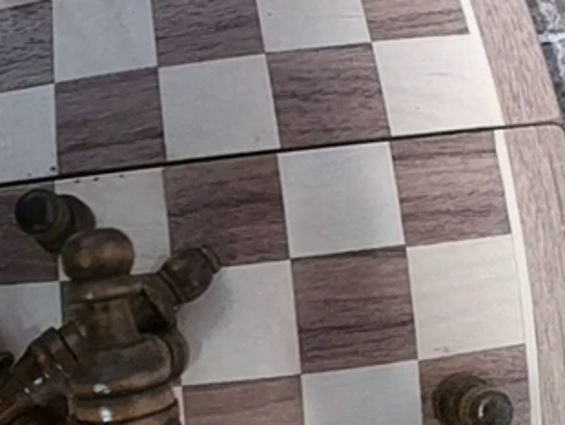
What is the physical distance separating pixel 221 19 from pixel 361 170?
59 mm

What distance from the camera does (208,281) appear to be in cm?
15.2

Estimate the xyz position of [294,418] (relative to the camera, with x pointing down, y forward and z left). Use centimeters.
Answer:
(5.2, 15.4, -0.4)

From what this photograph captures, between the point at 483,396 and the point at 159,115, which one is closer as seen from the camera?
the point at 483,396

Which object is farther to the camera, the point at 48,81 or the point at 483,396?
the point at 48,81

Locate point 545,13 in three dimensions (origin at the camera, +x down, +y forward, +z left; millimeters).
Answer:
(-70, 207, -98)

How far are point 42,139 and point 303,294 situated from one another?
0.083 meters

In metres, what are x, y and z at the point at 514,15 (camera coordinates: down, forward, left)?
(-0.059, 0.178, -0.073)

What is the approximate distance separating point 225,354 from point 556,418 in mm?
93

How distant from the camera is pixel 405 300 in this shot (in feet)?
0.526

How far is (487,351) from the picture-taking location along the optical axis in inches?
6.23

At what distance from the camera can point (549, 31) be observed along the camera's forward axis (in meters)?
0.206

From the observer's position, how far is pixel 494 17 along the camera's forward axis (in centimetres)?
17.7

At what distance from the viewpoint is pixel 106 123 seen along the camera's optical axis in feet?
0.547

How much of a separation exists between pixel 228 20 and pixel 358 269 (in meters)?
0.078

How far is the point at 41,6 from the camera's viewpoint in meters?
0.174

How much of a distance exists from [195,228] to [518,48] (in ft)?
0.357

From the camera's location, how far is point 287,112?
6.65 inches

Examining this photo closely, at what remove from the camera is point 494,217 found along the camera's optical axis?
0.165 metres
